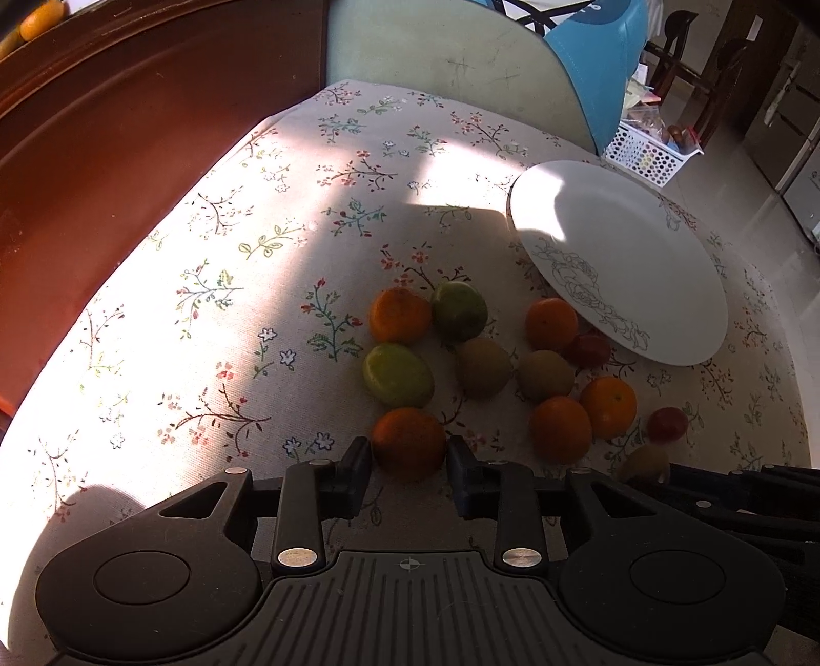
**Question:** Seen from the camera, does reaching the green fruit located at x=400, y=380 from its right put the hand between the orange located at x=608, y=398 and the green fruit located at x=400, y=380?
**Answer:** yes

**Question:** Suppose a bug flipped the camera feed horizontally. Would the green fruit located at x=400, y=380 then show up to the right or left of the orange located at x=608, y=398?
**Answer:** right

